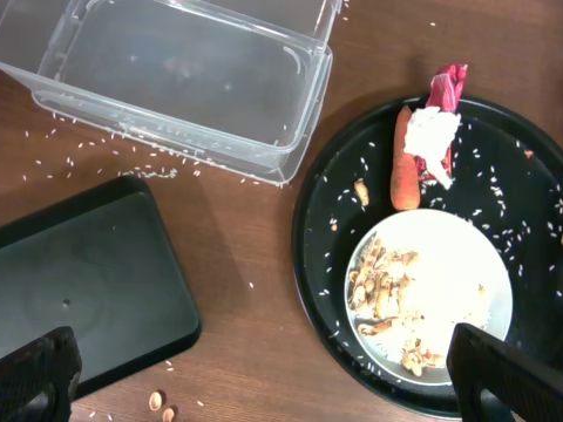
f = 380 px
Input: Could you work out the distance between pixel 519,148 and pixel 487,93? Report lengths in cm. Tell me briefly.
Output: Roughly 8.0 centimetres in a straight line.
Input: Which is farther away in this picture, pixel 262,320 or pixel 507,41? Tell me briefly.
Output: Pixel 507,41 is more distant.
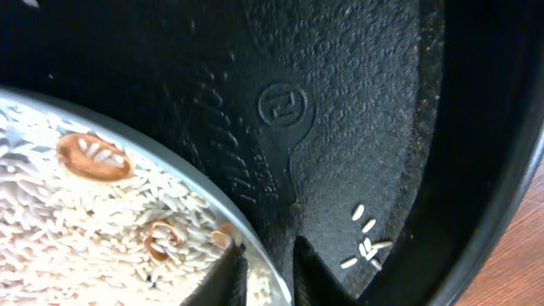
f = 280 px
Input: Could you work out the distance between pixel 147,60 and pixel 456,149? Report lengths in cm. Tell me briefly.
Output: Roughly 9.5 centimetres in a straight line.
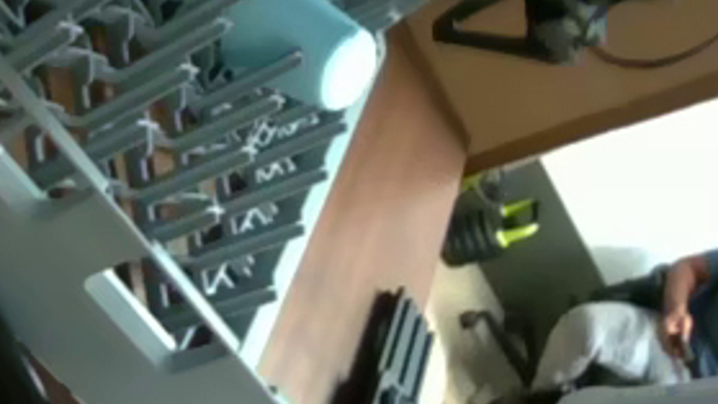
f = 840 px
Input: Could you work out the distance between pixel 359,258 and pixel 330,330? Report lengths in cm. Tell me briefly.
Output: Roughly 8.8 centimetres in a straight line.
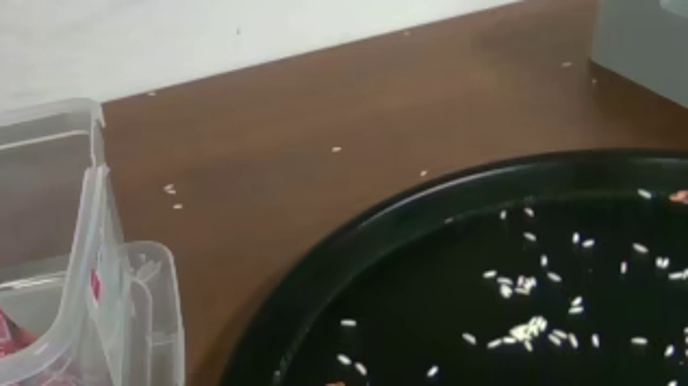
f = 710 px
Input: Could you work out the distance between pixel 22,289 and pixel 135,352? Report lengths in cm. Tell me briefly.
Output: Roughly 9.2 centimetres in a straight line.
